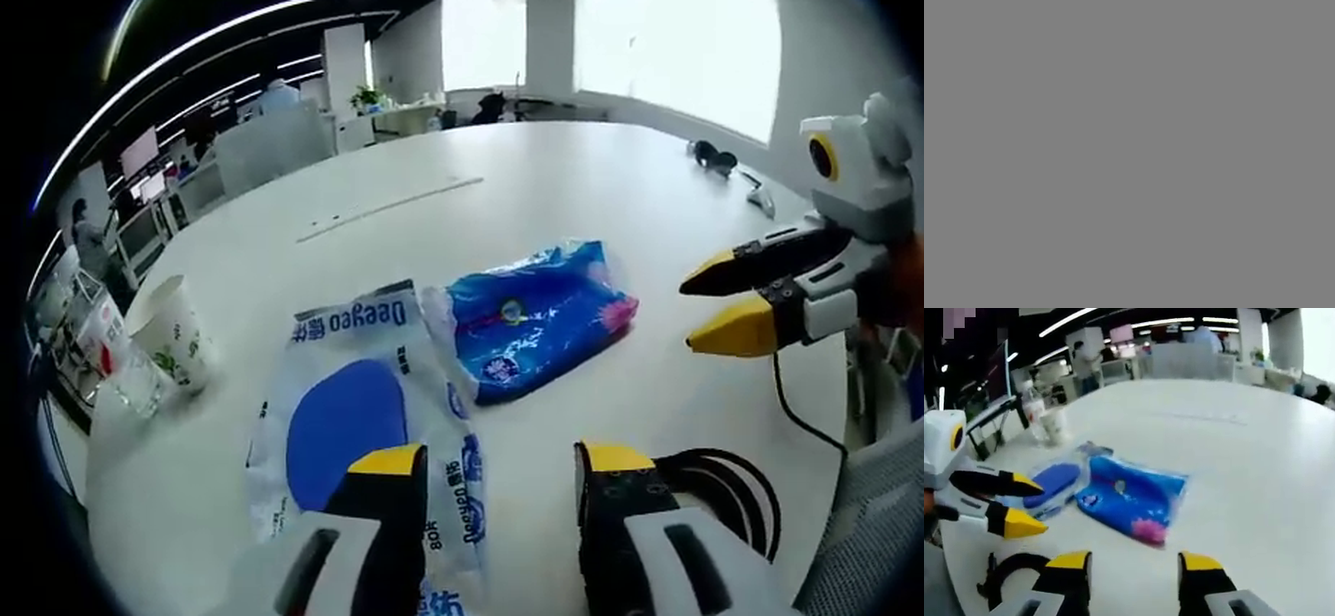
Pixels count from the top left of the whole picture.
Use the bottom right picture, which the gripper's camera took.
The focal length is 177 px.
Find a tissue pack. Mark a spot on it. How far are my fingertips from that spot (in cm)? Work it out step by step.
Where the fingertips would meet: at (1146, 548), depth ≈ 12.8 cm
Tissue pack: at (1128, 497), depth ≈ 20.8 cm
Forward = object depth − fingertip depth = 20.8 − 12.8 = 8.0 cm
Right of the fingertips ≈ -1.5 cm
Down from the fingertips ≈ -2.9 cm
Distance = √(forward² + right² + down²) = √(8.0² + (-1.5)² + (-2.9)²) = 8.6 cm
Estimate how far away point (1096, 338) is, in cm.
419.5
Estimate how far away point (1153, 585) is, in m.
0.135
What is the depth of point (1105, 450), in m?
0.282
